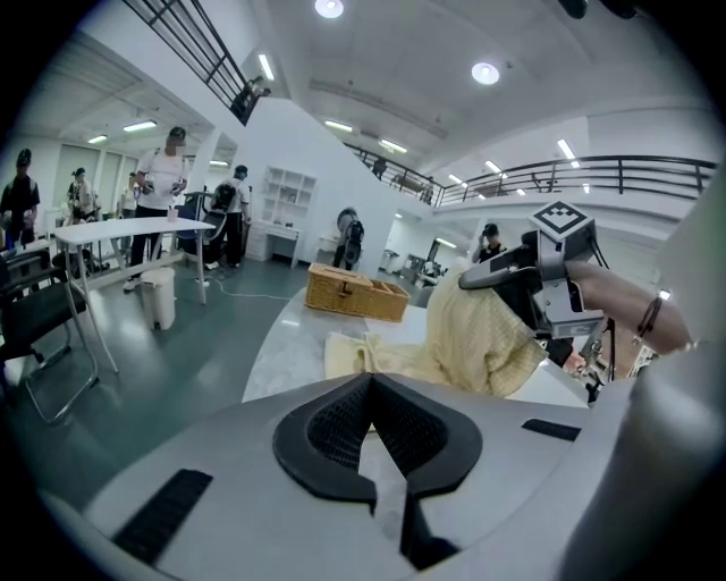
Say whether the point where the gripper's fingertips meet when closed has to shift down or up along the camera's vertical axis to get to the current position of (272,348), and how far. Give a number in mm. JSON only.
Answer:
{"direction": "down", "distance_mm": 49}

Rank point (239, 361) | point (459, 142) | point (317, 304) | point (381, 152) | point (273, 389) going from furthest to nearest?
point (381, 152) → point (459, 142) → point (239, 361) → point (317, 304) → point (273, 389)

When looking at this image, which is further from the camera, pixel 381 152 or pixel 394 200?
pixel 381 152

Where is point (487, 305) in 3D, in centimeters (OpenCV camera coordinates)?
(15.9, 2.3, 20.2)

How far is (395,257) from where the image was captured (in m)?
6.585

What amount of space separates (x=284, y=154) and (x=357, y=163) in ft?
5.208

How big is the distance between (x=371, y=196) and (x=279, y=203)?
198.7cm

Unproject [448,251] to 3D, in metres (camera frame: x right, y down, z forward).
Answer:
(3.488, -1.619, 6.975)

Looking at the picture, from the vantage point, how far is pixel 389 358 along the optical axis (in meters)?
0.288

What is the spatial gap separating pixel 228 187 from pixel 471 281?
2727 mm

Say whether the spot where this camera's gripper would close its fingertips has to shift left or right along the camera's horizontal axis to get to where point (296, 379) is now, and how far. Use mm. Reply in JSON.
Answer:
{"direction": "left", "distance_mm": 112}

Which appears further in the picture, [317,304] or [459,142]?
[459,142]

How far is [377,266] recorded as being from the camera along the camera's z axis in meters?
4.119

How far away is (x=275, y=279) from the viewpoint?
2439 mm

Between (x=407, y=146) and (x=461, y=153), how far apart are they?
3018mm

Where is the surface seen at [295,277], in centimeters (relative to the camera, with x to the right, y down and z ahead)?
(-124.3, -19.1, 280.3)

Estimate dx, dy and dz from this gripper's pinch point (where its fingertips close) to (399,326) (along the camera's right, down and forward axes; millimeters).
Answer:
(89, 63, 406)

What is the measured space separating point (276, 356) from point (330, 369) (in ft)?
0.298

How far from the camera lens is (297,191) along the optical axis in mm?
3101

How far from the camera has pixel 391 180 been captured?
5.254 m

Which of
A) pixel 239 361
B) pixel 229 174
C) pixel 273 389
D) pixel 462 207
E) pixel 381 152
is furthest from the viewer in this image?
pixel 381 152

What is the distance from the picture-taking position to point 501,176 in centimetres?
296.2

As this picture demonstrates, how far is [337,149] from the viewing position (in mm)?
3055

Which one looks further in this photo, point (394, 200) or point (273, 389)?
point (394, 200)

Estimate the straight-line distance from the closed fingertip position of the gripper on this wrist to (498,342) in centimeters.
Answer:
16.9

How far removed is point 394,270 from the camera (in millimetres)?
6809

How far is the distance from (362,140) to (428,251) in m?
5.805
